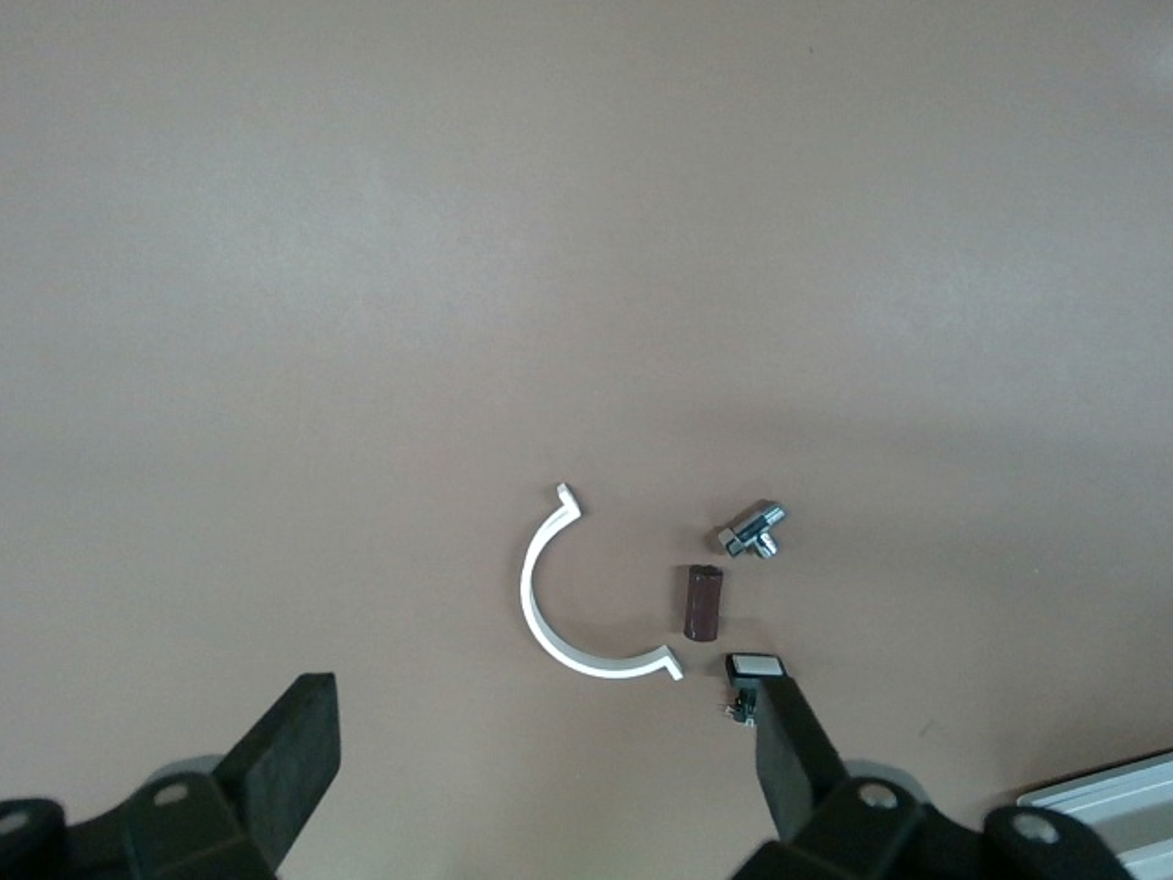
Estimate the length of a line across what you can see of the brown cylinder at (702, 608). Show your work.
Physical size: about 6.5 cm
Endpoints: (699, 641), (707, 566)
Size in the image = sqrt((707 - 699)^2 + (641 - 566)^2) = 75 px
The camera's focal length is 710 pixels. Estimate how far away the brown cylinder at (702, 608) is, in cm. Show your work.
Depth = focal length * physical size / size in the image = 710 * 6.5 / 75 = 61.5 cm
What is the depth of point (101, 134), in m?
0.55
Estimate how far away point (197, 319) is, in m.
0.58
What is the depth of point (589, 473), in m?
0.61
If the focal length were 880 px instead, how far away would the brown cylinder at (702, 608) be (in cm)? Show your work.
Depth = focal length * physical size / size in the image = 880 * 6.5 / 75 = 76.3 cm
